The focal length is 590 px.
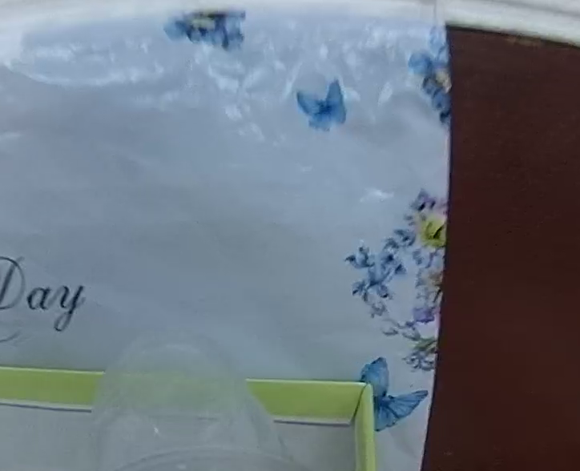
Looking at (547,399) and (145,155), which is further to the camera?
(547,399)

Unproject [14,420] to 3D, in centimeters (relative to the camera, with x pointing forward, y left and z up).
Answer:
(26.2, 13.6, -8.9)

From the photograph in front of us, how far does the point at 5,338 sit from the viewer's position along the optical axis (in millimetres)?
259

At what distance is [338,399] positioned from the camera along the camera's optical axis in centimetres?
25.1

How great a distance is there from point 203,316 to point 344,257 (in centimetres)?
6.5

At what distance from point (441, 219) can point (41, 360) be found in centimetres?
19.2

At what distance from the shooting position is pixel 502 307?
0.810ft

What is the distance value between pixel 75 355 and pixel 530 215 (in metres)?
0.211

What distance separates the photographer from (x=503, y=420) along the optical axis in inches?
10.24

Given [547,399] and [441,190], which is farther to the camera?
[547,399]

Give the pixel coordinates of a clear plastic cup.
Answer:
[193,468]

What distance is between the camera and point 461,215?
0.238m

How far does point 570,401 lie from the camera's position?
0.256 m

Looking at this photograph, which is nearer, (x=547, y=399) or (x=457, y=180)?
(x=457, y=180)

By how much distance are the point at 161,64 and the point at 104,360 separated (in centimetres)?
13.4

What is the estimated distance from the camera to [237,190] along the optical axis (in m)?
0.238

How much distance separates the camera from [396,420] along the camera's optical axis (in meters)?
0.261

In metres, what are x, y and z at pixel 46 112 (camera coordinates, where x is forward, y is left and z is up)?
(0.232, 0.099, 0.055)

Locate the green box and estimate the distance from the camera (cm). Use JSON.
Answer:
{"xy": [1, 380], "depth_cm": 25.8}
